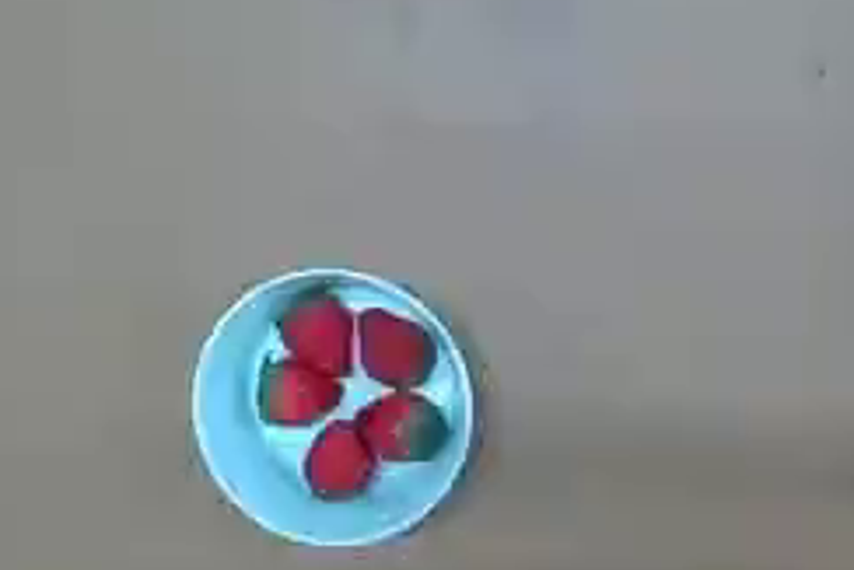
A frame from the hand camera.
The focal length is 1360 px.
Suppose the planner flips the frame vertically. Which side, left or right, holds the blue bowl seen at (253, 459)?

Left.

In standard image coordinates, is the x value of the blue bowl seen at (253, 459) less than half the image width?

Yes.

